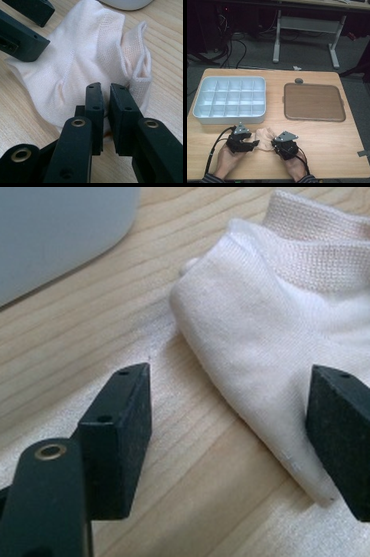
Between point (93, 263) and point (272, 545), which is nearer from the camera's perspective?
point (272, 545)

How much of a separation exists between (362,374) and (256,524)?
55 mm

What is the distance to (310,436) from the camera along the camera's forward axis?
9.2cm

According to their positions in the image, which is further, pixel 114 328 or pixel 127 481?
pixel 114 328

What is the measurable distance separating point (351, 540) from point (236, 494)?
3.7 centimetres

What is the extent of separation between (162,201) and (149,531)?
141 mm

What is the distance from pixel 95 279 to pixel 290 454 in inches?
3.76

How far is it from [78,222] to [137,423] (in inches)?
2.91

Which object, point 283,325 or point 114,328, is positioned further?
point 114,328

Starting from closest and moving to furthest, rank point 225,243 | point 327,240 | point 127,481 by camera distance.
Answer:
point 127,481 → point 225,243 → point 327,240

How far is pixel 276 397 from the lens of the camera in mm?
95

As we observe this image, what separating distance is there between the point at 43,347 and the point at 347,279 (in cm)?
10.9

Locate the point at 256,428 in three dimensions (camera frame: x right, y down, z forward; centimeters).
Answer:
(2.3, 1.8, 10.9)

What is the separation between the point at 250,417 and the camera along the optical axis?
10.8cm

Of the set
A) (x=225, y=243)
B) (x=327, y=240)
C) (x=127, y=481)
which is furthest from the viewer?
(x=327, y=240)

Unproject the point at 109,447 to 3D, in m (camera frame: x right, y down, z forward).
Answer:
(-0.015, 0.015, 0.068)

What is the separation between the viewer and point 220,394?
11.8 cm

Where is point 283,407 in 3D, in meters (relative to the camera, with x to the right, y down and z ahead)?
(0.027, 0.010, 0.094)

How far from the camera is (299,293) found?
0.108 metres

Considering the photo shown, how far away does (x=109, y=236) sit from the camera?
0.432ft

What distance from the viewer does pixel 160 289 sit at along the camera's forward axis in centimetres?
13.6

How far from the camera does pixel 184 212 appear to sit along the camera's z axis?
0.524 feet

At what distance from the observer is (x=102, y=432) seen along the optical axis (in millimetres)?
67
